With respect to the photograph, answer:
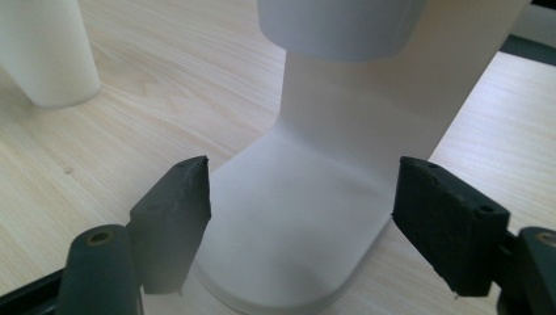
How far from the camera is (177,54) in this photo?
0.32 metres

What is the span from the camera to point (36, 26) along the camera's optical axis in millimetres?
206

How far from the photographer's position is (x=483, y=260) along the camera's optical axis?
0.225 ft

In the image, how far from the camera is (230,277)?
0.14m

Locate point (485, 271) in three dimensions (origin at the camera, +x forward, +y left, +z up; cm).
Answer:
(6.9, -5.1, -2.8)

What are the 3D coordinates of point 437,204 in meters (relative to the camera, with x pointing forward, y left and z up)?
(0.079, -0.045, -0.013)

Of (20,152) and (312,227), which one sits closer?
(312,227)

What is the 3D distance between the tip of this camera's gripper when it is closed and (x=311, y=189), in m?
0.07

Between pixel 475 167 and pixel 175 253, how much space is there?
237 millimetres

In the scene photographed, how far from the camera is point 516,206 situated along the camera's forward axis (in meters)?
0.19

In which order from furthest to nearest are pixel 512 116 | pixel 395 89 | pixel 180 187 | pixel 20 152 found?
1. pixel 512 116
2. pixel 20 152
3. pixel 395 89
4. pixel 180 187

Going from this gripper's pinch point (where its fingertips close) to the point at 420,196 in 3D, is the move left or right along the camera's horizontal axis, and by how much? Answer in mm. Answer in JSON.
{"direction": "right", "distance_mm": 35}

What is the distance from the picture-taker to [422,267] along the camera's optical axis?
0.16 meters

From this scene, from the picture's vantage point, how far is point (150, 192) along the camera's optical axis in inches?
2.94

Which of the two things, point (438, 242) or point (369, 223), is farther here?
point (369, 223)

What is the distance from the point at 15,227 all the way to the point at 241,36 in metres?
0.29

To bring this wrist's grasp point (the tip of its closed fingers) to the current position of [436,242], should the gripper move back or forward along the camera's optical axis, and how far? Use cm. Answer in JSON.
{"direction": "back", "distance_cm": 3.3}

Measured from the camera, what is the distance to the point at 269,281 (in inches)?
5.53

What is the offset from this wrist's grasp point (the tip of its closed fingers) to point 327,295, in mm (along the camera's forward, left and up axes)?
(26, -15, -61)

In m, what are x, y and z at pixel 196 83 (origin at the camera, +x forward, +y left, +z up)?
(0.281, 0.080, 0.073)

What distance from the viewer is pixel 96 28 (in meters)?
0.36

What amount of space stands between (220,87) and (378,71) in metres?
0.16

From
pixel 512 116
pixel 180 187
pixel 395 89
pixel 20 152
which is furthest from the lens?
pixel 512 116

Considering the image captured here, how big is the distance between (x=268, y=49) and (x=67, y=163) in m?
0.23

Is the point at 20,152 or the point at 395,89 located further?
the point at 20,152

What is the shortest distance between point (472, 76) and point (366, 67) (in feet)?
0.17

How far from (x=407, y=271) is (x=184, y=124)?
191mm
